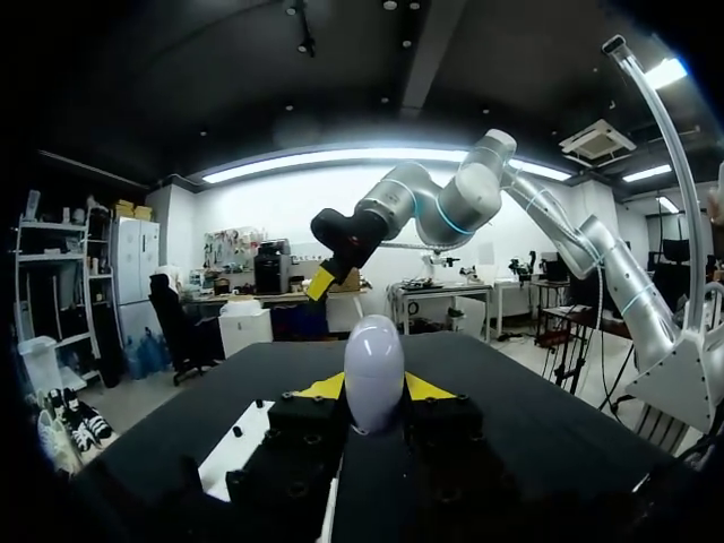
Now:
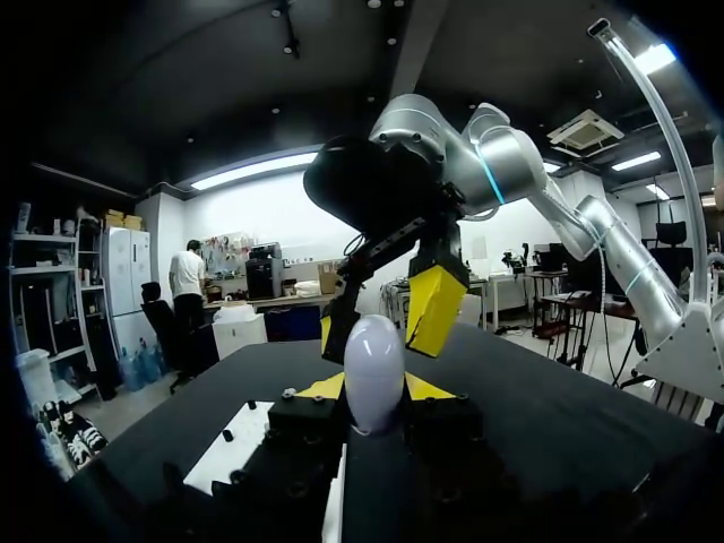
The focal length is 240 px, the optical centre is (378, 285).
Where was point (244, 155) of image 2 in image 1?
[257, 150]
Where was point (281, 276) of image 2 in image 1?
[288, 272]
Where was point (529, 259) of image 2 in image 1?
[536, 267]
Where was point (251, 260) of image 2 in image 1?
[260, 256]
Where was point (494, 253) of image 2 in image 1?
[502, 260]
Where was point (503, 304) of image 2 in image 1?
[508, 311]
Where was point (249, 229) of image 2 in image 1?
[259, 224]
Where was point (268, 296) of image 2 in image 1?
[275, 292]
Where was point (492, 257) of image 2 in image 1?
[499, 263]
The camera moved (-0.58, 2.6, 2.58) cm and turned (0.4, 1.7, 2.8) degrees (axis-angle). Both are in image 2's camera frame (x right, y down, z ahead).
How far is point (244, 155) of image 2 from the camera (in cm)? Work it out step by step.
Match in image 1: (257, 150)
Lens distortion: too large to triangulate
Estimated depth ≈ 267.7 cm
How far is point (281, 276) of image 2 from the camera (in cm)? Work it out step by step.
Match in image 1: (288, 272)
Lens distortion: small
Without the rotation = (288, 272) rotated by (-0.4, -1.7, -2.8) degrees = (279, 278)
Disparity in x = 279 - 281 = -2 px, too small to triangulate
Estimated depth ≈ 273.2 cm
